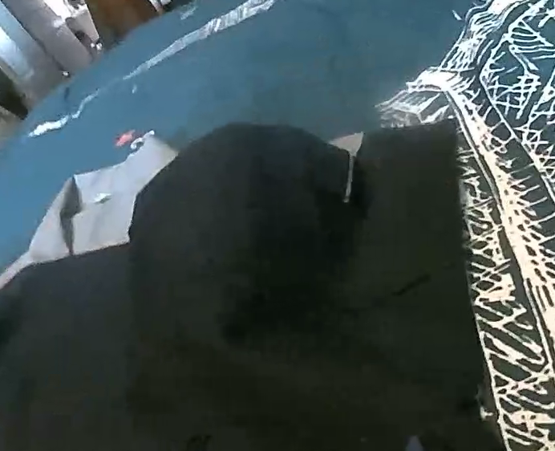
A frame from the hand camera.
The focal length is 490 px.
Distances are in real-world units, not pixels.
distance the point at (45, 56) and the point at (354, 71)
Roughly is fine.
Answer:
Approx. 255 centimeters
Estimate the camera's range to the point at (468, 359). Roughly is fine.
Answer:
Approx. 15 centimeters
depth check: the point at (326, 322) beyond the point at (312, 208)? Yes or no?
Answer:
No
